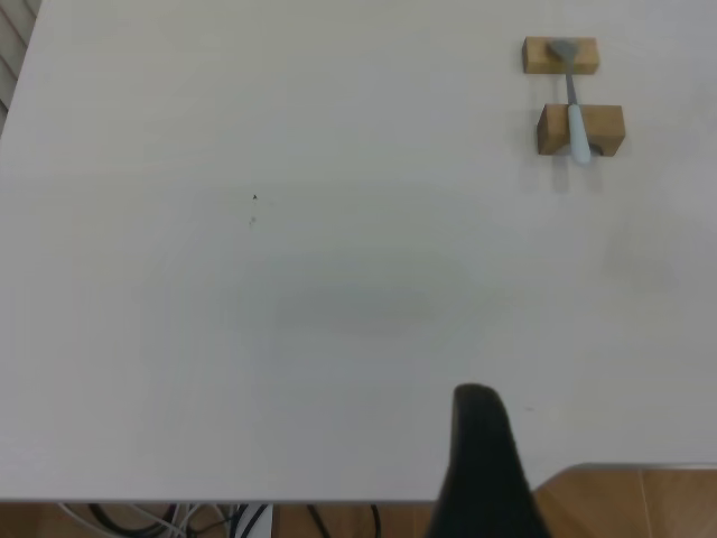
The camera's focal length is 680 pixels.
Q: What's the range from the camera to point (325,76)? Round it.
A: 24 inches.
Q: Is it point (67,326) or point (138,99) that's farther from the camera?
A: Point (138,99).
Q: Range to point (306,387)? Round it.
A: 19 inches.
Q: Point (143,300) — depth? Round it.
A: 20 inches.
Q: Depth estimate for point (257,328), please. Round it.
A: 20 inches.
Q: How far does point (257,328) sit from point (138,99)? Round it.
A: 10 inches.
